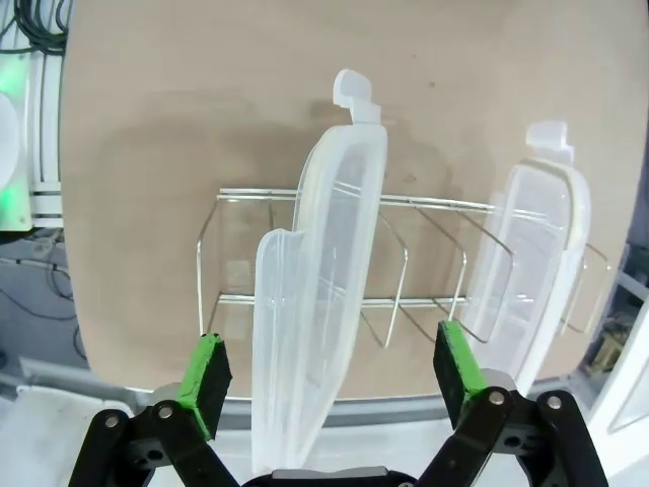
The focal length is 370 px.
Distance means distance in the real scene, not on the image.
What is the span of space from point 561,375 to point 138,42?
594mm

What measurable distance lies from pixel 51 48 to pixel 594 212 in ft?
2.145

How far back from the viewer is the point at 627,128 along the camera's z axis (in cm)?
29.6

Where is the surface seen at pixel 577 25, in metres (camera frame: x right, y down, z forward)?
(0.249, -0.222, 0.251)

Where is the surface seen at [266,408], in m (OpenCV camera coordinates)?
(-0.024, 0.064, 0.141)

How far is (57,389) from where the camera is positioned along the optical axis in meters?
1.246

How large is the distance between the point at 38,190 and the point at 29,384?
1450 millimetres

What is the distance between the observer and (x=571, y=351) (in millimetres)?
396

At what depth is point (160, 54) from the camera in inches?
8.88

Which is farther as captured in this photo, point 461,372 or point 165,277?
point 165,277

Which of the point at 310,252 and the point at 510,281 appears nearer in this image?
the point at 310,252

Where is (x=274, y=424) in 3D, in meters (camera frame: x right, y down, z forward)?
(-0.022, 0.075, 0.148)

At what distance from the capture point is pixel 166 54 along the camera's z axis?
226mm

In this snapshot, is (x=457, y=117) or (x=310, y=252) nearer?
(x=310, y=252)

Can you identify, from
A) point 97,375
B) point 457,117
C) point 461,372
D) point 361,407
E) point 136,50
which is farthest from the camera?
point 361,407

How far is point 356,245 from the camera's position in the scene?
25.7cm

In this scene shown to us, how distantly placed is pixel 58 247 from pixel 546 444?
1493mm

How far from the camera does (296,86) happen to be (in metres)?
0.250

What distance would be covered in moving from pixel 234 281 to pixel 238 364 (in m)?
0.085

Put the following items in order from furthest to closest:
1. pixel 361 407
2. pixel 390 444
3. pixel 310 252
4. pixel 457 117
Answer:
pixel 361 407 > pixel 390 444 > pixel 457 117 > pixel 310 252

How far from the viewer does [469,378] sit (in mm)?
102

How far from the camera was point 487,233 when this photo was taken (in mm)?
313

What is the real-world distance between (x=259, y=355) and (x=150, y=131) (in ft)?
0.666
